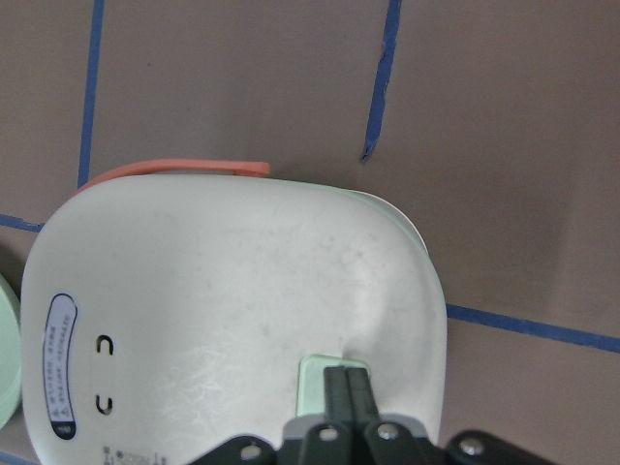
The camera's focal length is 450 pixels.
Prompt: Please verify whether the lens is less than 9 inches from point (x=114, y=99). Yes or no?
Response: no

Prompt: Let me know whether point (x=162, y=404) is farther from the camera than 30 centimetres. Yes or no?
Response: no

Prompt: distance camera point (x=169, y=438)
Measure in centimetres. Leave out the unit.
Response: 17.8

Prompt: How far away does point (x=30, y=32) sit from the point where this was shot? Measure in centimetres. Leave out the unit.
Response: 39.5

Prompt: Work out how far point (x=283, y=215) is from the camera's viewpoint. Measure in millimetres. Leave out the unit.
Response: 168

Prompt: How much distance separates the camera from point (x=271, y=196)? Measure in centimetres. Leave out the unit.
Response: 17.4

